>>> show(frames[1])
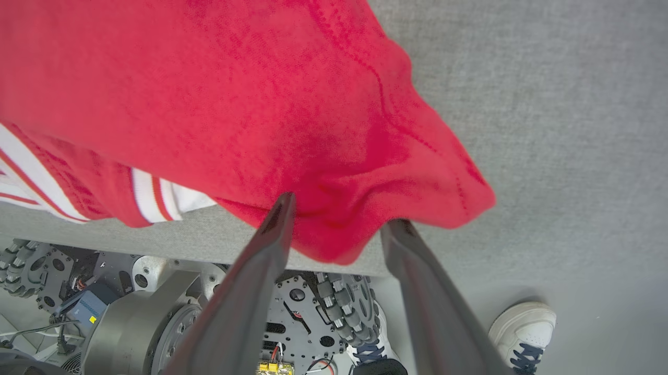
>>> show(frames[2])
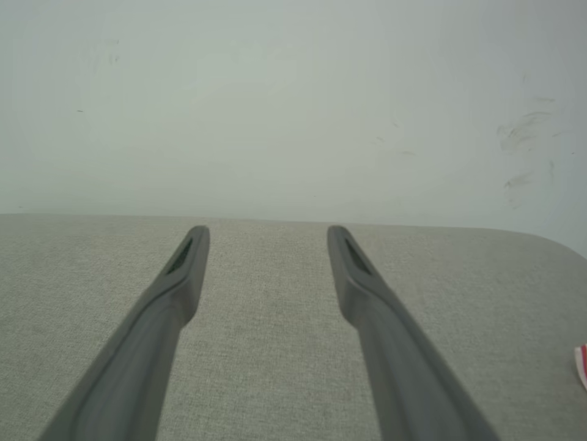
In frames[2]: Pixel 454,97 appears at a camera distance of 52.6 cm.
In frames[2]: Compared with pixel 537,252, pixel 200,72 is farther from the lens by 12.5 cm.
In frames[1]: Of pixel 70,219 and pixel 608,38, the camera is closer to pixel 608,38.
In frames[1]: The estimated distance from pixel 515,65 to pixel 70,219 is 24.9 cm.
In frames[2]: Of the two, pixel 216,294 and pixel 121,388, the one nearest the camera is pixel 121,388.
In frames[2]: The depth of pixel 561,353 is 26.1 cm.
